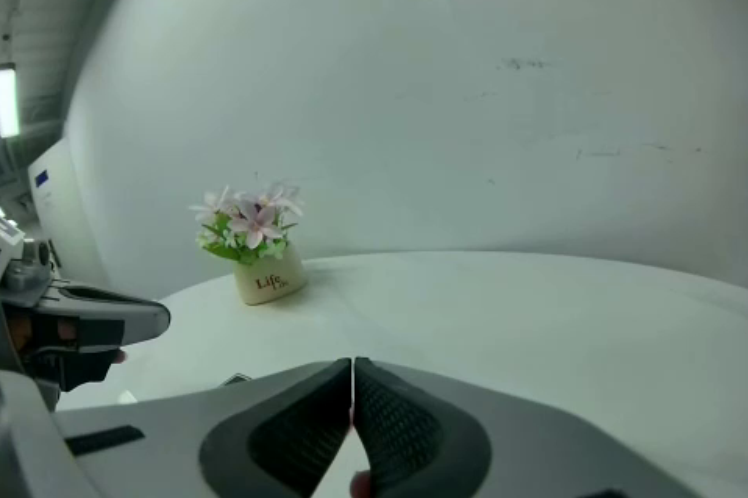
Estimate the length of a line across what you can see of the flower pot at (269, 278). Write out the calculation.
Actual span: about 11.6 cm
Edge pixels: (237, 287), (302, 264)
Span in pixels = sqrt((302 - 237)^2 + (287 - 264)^2) = 69 px
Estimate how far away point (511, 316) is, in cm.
24.2
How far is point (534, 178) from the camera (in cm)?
33.5
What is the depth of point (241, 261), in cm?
34.4
